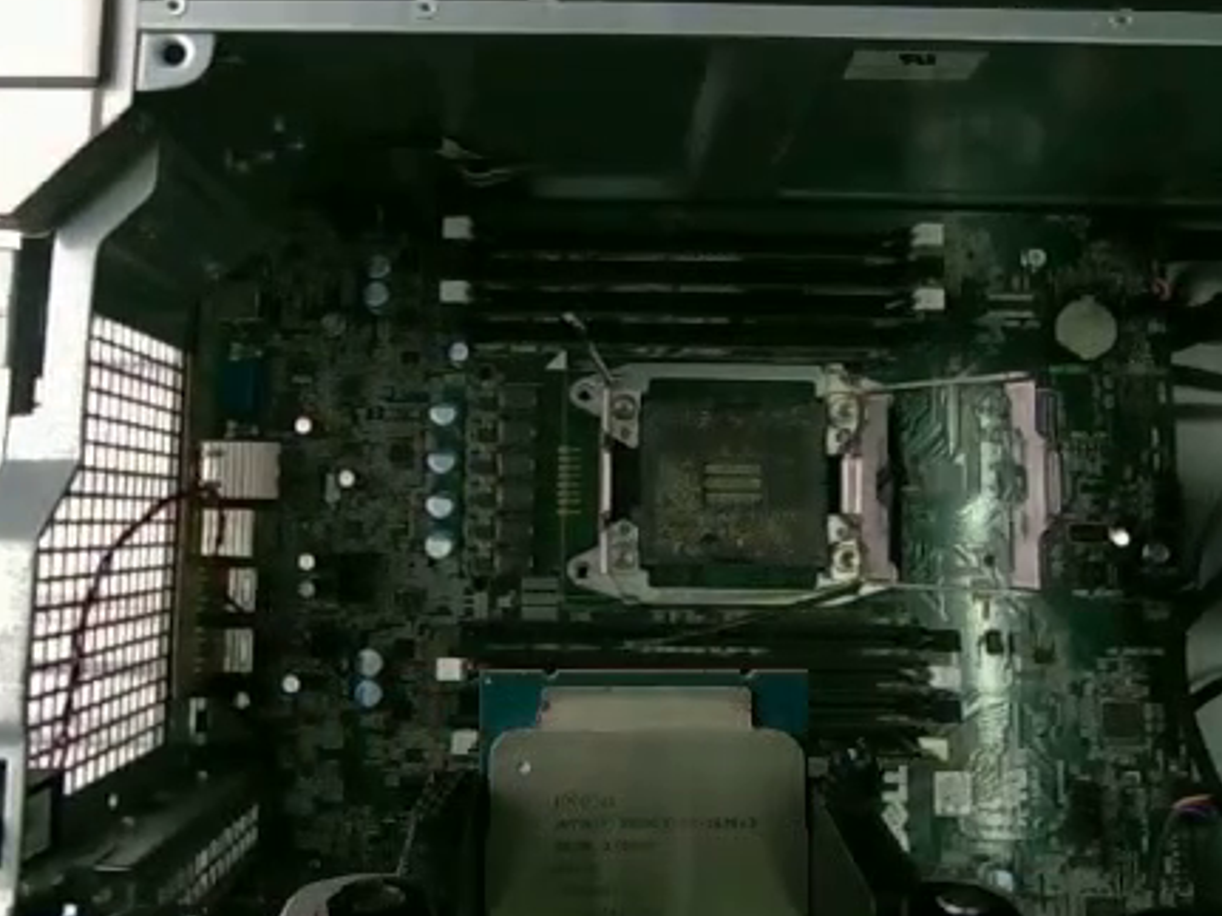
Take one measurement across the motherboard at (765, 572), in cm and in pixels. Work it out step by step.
Real span: about 30.1 cm
Edges: (201, 557), (1173, 583)
Span in pixels = sqrt((1173 - 201)^2 + (583 - 557)^2) = 972 px
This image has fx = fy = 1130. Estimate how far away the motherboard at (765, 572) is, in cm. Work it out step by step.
Depth = focal length * real span / span in pixels = 1130 * 30.1 / 972 = 35.0 cm
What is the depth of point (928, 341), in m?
0.364
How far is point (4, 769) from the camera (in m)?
0.203
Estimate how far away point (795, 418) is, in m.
0.359
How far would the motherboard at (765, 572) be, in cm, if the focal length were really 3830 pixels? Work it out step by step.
Depth = focal length * real span / span in pixels = 3830 * 30.1 / 972 = 118.6 cm
